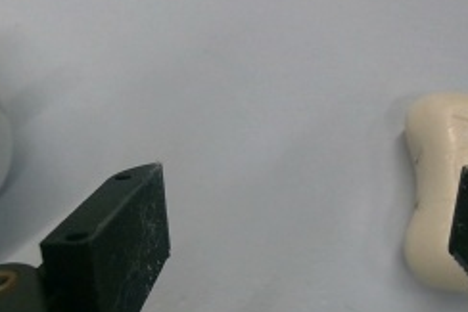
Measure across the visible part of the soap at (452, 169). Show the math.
Real span ~ 8.6 cm
Edge pixels: (431, 285), (466, 95)
Apparent span = sqrt((466 - 431)**2 + (285 - 95)**2) = 193 px
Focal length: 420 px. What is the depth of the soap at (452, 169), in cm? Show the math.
Distance = focal length * real span / apparent span = 420 * 8.6 / 193 = 18.7 cm
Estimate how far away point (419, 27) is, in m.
0.235
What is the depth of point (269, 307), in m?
0.183
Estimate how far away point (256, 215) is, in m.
0.197
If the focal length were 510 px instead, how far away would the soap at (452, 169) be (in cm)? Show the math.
Distance = focal length * real span / apparent span = 510 * 8.6 / 193 = 22.7 cm
